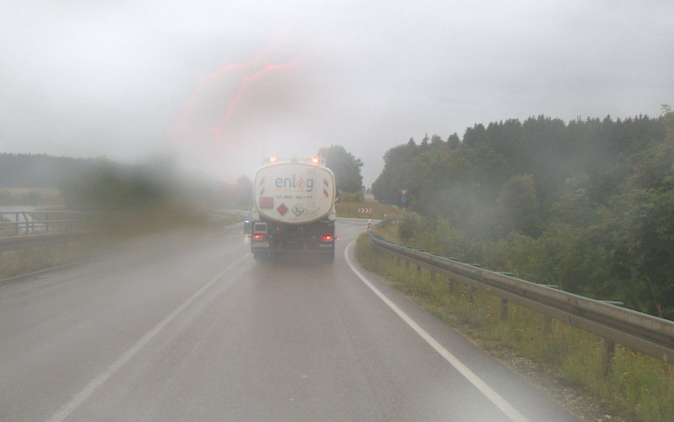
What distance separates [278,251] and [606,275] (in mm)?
10841

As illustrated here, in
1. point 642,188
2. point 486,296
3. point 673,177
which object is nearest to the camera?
point 486,296

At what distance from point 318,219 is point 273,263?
1.74 meters

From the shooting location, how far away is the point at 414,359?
357 inches

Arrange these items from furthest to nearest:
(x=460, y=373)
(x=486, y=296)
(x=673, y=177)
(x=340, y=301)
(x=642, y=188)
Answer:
1. (x=340, y=301)
2. (x=642, y=188)
3. (x=673, y=177)
4. (x=486, y=296)
5. (x=460, y=373)

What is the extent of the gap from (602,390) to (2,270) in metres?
13.8

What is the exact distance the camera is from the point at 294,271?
2394cm

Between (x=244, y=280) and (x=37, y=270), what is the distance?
619 centimetres

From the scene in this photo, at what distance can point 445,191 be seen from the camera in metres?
48.4

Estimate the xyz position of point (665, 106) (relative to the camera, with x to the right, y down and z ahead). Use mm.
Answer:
(6264, -1895, 16149)

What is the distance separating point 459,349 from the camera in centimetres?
971

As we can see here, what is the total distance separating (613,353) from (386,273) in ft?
45.5

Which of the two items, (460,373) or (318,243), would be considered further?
(318,243)

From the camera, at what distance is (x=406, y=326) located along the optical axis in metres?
11.5

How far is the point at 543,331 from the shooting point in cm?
1010

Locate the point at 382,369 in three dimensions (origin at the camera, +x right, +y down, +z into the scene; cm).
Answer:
(45, 149, 829)

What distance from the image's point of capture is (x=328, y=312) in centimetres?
2385

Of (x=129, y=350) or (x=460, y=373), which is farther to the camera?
(x=129, y=350)

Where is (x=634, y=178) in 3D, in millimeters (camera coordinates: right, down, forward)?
(5669, -582, 16173)

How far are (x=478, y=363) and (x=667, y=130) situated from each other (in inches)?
354

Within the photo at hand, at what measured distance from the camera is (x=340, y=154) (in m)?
24.0

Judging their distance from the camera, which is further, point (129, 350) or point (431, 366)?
point (129, 350)

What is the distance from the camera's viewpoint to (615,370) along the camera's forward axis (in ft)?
26.7
